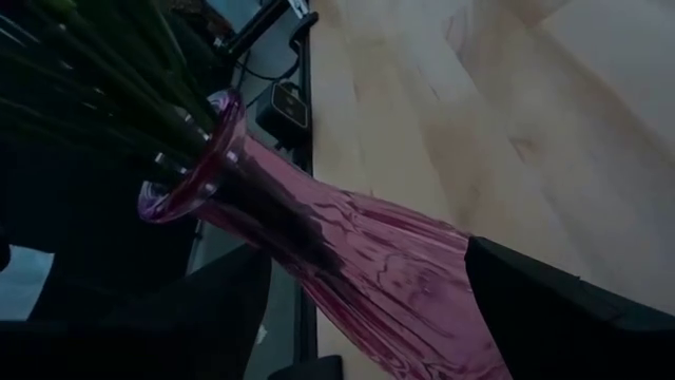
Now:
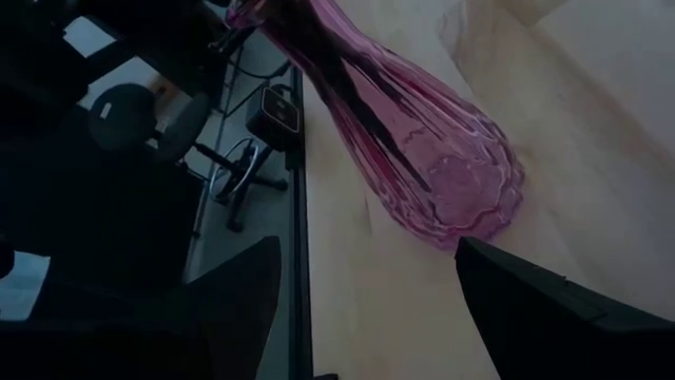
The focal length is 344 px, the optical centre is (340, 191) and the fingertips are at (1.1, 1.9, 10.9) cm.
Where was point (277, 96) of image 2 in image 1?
[287, 93]
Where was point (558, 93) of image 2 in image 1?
[561, 88]
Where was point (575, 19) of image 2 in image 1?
[577, 20]
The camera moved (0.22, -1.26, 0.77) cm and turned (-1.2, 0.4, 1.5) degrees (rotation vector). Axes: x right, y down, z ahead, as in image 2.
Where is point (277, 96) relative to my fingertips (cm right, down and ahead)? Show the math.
Match in image 1: (287, 93)
Lens distortion: small
Without the rotation = (287, 93) rotated by (1.2, -0.4, -1.5) degrees = (282, 87)
Shift in y = 87 − 96 = -9 px, too small to triangulate
Depth ≈ 33.7 cm
Right of the camera = (x − centre x) × depth / focal length = (277 − 340) × 33.7 / 344 = -6.2 cm
Down from the camera = (y − centre y) × depth / focal length = (96 − 191) × 33.7 / 344 = -9.3 cm
Offset = (right, down, depth) − fingertips = (-6.2, -9.3, 33.7) − (1.1, 1.9, 10.9) = (-7.3, -11.2, 22.8) cm
If I closed now, would that point be between the fingertips? no
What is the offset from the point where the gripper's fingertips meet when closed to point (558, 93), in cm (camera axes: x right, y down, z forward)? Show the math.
Match in image 1: (561, 88)
Lens distortion: small
Without the rotation = (561, 88) rotated by (1.2, -0.4, -1.5) degrees = (556, 75)
Shift in y = 75 − 93 = -18 px
Pixels from centre = 75 − 191 = -116 px
Depth = (focal length × move down − pixels from centre × move ahead) / shift = (344 × (-1.26) − (-116) × 0.77) / (-18) = (-433.44 − (-89.32)) / (-18) = -344.12 / (-18) = 19.1 cm
Right of the camera ≈ 12.3 cm
Down from the camera ≈ -5.5 cm
Offset = (right, down, depth) − fingertips = (12.3, -5.5, 19.1) − (1.1, 1.9, 10.9) = (11.2, -7.4, 8.2) cm
If I closed now, would that point be between the fingertips? no
